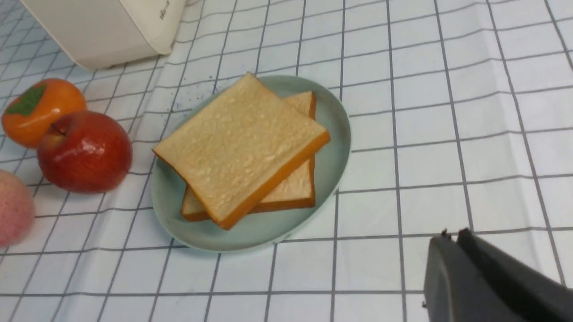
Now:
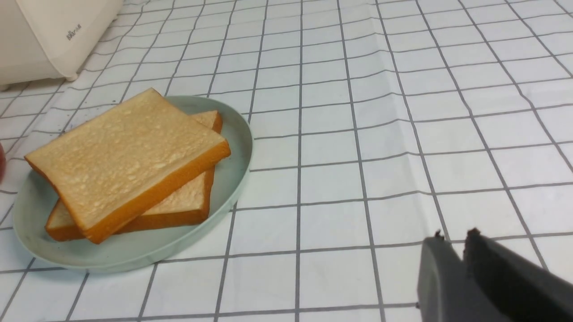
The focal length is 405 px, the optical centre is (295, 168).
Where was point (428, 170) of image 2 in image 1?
[530, 150]
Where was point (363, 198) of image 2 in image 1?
[462, 182]
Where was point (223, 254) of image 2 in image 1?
[332, 236]
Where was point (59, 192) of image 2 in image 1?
[189, 184]
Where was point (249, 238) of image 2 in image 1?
[354, 222]
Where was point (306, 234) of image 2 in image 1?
[407, 218]
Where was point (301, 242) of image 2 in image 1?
[403, 226]
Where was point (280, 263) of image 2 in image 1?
[384, 247]
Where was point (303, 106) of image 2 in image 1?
[395, 76]
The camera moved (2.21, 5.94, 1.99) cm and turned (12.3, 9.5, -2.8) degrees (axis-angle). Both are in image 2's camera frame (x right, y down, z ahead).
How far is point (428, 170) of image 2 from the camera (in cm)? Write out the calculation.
Match in image 1: (530, 150)
Lens distortion: small
Corrected for the turn = (530, 150) rotated by (-12.3, -9.5, 2.8) degrees = (449, 245)
Disparity in y = 245 - 170 = 75 px
Pixels from centre = 245 - 168 = 77 px
Depth = (focal length · move down - pixels from centre · move ahead) / disparity = (405 · 5.94 - 77 · 1.99) / 75 = (2405.7 - 153.23) / 75 = 2252.47 / 75 = 30.0 cm
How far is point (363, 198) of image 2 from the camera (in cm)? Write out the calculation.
Match in image 1: (462, 182)
Lens distortion: small
Corrected for the turn = (462, 182) rotated by (-12.3, -9.5, 2.8) degrees = (389, 275)
Disparity in y = 275 - 198 = 77 px
Pixels from centre = 275 - 168 = 107 px
Depth = (focal length · move down - pixels from centre · move ahead) / disparity = (405 · 5.94 - 107 · 1.99) / 77 = (2405.7 - 212.93) / 77 = 2192.77 / 77 = 28.5 cm
